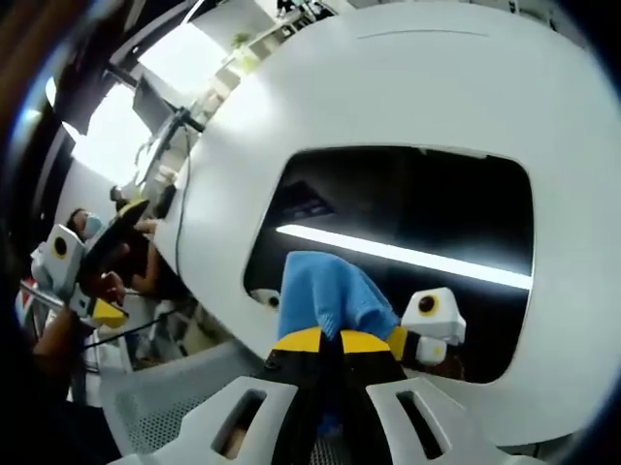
1. depth from camera for the blue cloth @ (325, 289)
Report lengths in centimetres. No need to be exact.
The blue cloth @ (325, 289) lies at roughly 12 cm from the camera.
2. Between the spot at pixel (342, 113) and the spot at pixel (382, 321), what's closest to the camera?
Measured from the camera, the closer of the spot at pixel (342, 113) and the spot at pixel (382, 321) is the spot at pixel (382, 321).
3. What's the depth of the spot at pixel (436, 325) in this frame (centimetres)? No need to be exact.
The distance between the lens and the spot at pixel (436, 325) is 10 cm.
4. Which one is closer up, the spot at pixel (307, 330) or the spot at pixel (240, 351)?
Weighing the spot at pixel (307, 330) against the spot at pixel (240, 351) for camera distance, the nearer is the spot at pixel (307, 330).
5. The spot at pixel (435, 137) is how far from the camera (centimetres)? No need to be exact.
The camera depth at the spot at pixel (435, 137) is 14 cm.
6. Could you check if the spot at pixel (239, 357) is closer to the camera than 28 cm?
Yes
7. Tell me the distance between the spot at pixel (239, 357) and the blue cloth @ (325, 289). Report lengths in centimetres. No need to be exact.
The Euclidean distance from the spot at pixel (239, 357) to the blue cloth @ (325, 289) measures 14 cm.
